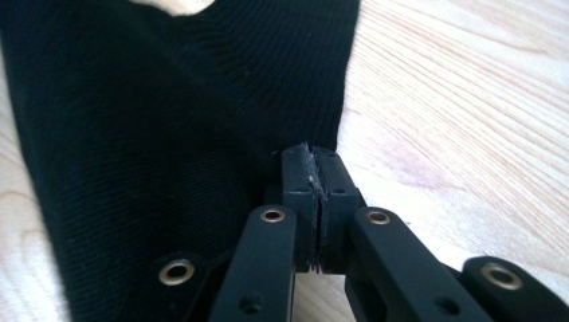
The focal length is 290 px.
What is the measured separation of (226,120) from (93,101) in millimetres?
45

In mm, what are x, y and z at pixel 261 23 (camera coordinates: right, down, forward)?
(-11, -68, 144)

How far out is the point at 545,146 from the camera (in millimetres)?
125

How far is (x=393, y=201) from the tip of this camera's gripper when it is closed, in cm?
3.5

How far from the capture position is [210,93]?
0.12 metres

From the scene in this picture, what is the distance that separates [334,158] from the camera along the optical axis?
9.5cm

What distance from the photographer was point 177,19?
140 mm

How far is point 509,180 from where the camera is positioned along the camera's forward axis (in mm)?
118

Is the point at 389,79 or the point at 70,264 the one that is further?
the point at 389,79

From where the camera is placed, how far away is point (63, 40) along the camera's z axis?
0.10m

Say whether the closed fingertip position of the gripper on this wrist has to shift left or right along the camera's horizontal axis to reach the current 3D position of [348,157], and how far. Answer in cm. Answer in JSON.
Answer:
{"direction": "right", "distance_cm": 1.8}

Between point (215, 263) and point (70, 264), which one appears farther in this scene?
point (70, 264)

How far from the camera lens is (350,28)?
0.507 ft

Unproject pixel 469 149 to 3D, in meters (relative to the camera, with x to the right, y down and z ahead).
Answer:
(0.079, -0.005, 0.124)

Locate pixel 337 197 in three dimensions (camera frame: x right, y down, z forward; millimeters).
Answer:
(14, 10, 75)

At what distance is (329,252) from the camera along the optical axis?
0.255 ft

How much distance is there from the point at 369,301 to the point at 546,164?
0.363ft

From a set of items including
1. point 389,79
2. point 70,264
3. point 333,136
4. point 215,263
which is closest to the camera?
point 215,263

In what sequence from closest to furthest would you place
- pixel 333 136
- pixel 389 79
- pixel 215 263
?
pixel 215 263, pixel 333 136, pixel 389 79

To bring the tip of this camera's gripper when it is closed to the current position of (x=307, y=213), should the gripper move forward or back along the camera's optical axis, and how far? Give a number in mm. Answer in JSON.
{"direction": "back", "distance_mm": 34}

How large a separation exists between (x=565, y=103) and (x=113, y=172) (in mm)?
191

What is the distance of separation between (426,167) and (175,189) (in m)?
0.10

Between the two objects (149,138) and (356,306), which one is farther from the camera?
(149,138)

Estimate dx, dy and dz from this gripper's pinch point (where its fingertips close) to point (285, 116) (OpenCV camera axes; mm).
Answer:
(-8, -24, 3)

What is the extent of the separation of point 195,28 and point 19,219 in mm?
106

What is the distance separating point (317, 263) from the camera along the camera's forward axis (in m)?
0.08
